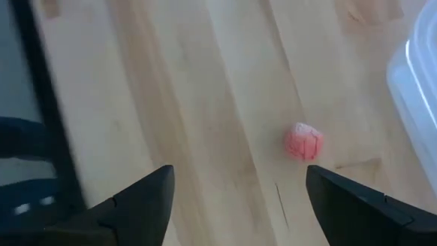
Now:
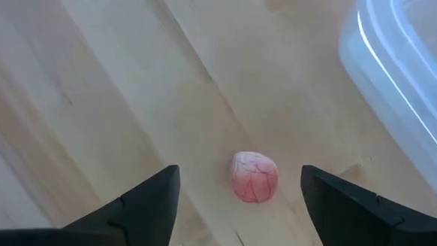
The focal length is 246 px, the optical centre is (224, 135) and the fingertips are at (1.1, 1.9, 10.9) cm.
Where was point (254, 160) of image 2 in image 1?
[310, 127]
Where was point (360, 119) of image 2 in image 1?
[389, 126]
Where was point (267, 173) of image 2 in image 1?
[317, 138]
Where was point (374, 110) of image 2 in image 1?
[402, 122]
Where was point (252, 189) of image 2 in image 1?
[304, 146]
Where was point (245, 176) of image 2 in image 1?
[302, 135]
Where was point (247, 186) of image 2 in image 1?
[301, 143]
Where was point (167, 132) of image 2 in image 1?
[249, 97]
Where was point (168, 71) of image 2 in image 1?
[261, 55]
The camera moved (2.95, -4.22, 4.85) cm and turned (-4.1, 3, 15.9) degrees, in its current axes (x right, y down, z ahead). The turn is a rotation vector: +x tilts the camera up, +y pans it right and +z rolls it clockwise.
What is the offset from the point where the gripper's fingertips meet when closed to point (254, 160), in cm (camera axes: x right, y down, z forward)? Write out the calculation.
In image 1: (310, 127)
Lens distortion: small
Without the rotation = (310, 127) rotated by (4.1, -3, -15.9) degrees = (289, 88)
Shift in y = 88 - 160 = -72 px
Pixels from centre = 88 - 135 = -47 px
Depth = (focal length · move down - pixels from centre · move ahead) / shift = (246 · (-4.22) - (-47) · 4.85) / (-72) = (-1038.12 - (-227.95)) / (-72) = -810.17 / (-72) = 11.3 cm
Right of the camera = (x - centre x) · depth / focal length = (254 - 224) · 11.3 / 246 = 1.4 cm
Down from the camera = (y - centre y) · depth / focal length = (160 - 135) · 11.3 / 246 = 1.1 cm
From the fingertips = (right, down, depth) - fingertips = (1.4, 1.1, 11.3) - (1.1, 1.9, 10.9) = (0.3, -0.8, 0.4) cm
Between the fingers? maybe
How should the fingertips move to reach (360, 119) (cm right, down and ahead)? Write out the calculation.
In image 1: (389, 126)
Lens distortion: small
Without the rotation = (389, 126) rotated by (4.1, -3, -15.9) degrees = (362, 67)
Shift in y = 67 - 119 = -52 px
Pixels from centre = 67 - 135 = -68 px
Depth = (focal length · move down - pixels from centre · move ahead) / shift = (246 · (-4.22) - (-68) · 4.85) / (-52) = (-1038.12 - (-329.8)) / (-52) = -708.32 / (-52) = 13.6 cm
Right of the camera ≈ 7.6 cm
Down from the camera ≈ -0.8 cm
From the fingertips = (right, down, depth) - fingertips = (7.6, -0.8, 13.6) - (1.1, 1.9, 10.9) = (6.5, -2.7, 2.7) cm
Between the fingers? no
